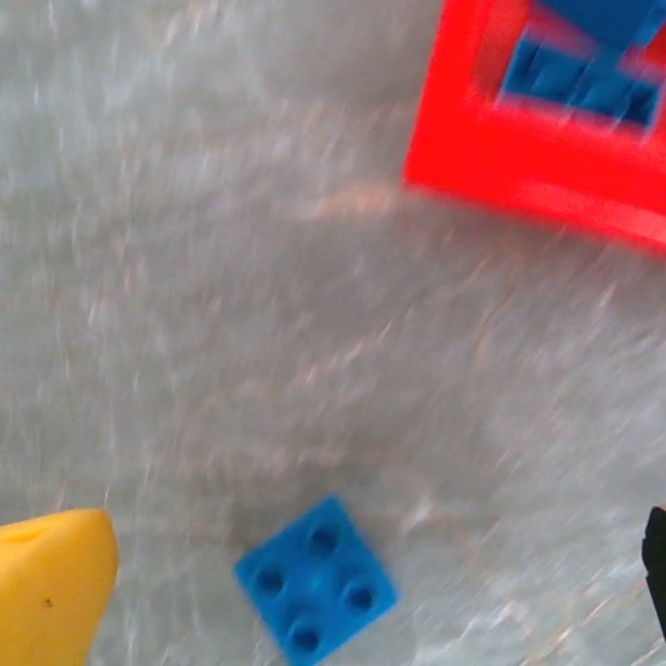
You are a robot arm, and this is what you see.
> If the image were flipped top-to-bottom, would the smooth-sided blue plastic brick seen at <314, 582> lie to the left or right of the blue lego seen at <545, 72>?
left
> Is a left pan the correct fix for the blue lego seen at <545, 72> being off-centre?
no
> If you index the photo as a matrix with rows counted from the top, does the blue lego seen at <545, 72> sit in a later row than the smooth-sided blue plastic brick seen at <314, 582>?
no
